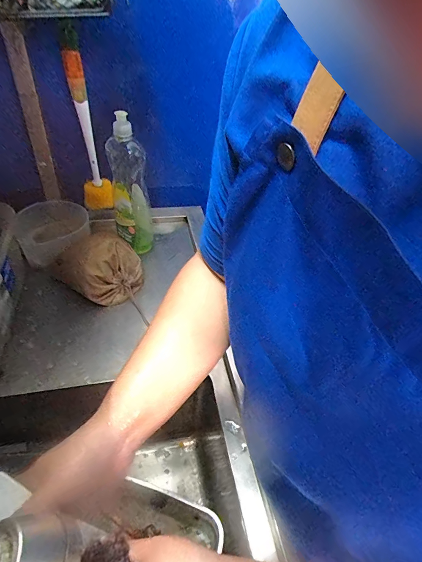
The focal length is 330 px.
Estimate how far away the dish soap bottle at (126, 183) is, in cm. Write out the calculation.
Edges: (119, 110), (140, 254)
Actual size ≈ 28.3 cm
Apparent size = √((140 − 119)² + (254 − 110)²) = 146 px
Depth = focal length × actual size ÷ apparent size = 330 × 28.3 ÷ 146 = 64.0 cm
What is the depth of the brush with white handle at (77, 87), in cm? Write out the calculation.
Edges: (71, 20), (100, 209)
Actual size ≈ 36.9 cm
Apparent size = √((100 − 71)² + (209 − 20)²) = 191 px
Depth = focal length × actual size ÷ apparent size = 330 × 36.9 ÷ 191 = 63.8 cm
